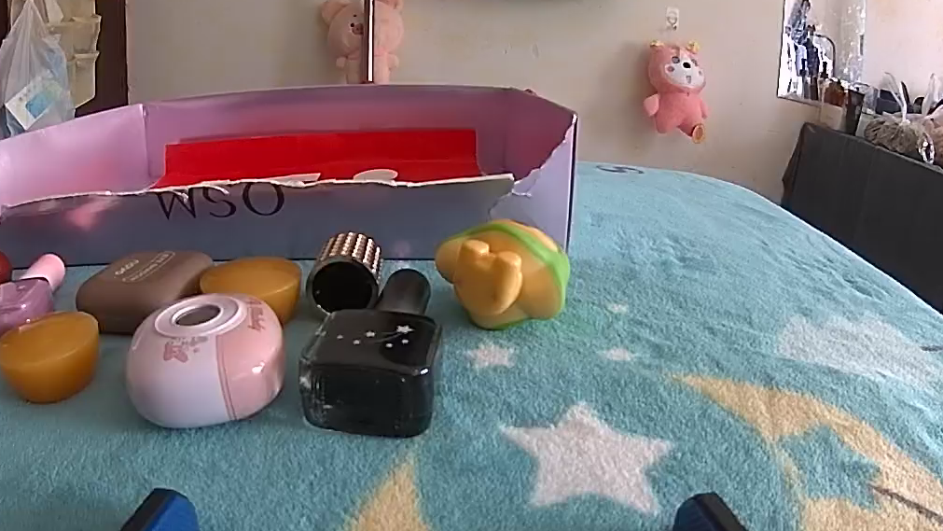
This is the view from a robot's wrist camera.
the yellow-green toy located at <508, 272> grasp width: 1.6 in
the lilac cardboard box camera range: 11.7 in
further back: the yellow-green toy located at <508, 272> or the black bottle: The yellow-green toy
